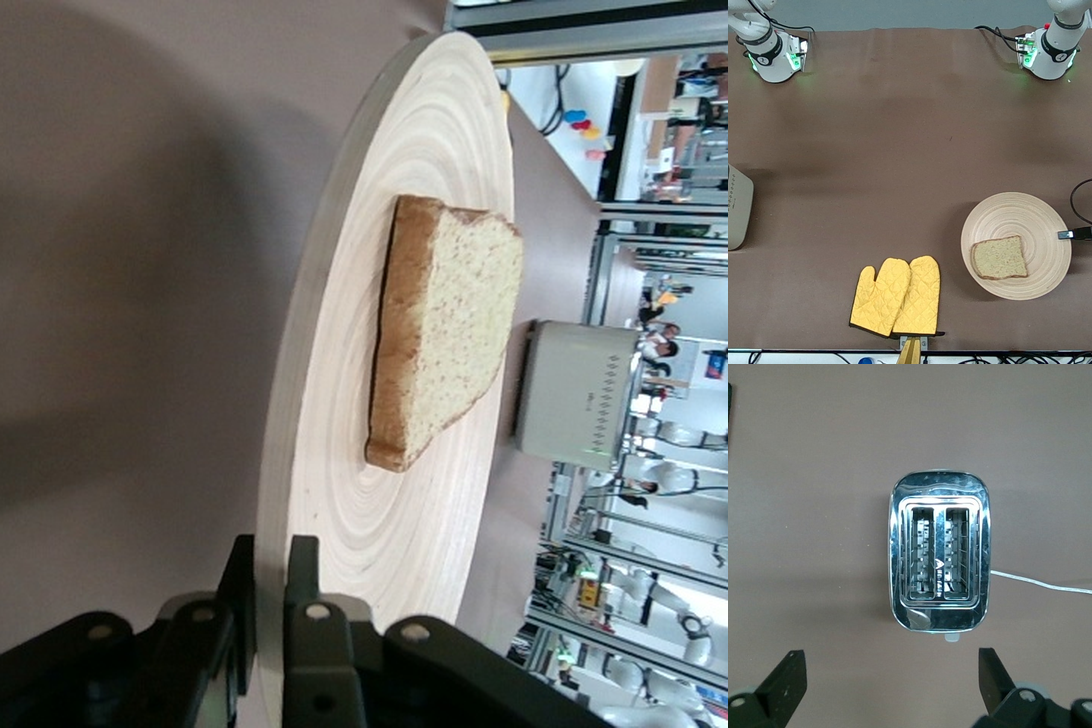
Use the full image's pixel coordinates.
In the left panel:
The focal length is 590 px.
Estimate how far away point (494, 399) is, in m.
0.383
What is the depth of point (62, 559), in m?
0.257
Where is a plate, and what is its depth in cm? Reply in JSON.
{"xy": [344, 381], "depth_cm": 22.3}
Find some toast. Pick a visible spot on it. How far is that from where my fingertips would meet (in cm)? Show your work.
Where the fingertips would meet: at (274, 592), depth ~ 16.4 cm
Toast: at (451, 325), depth ~ 26.8 cm
Ahead = object depth - fingertip depth = 26.8 - 16.4 = 10.4 cm
Right of the fingertips ~ 7.4 cm
Down from the fingertips ~ -8.3 cm
Distance = sqrt(ahead**2 + right**2 + down**2) = sqrt(10.4**2 + 7.4**2 + (-8.3)**2) = 15.2 cm
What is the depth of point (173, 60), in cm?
26.4
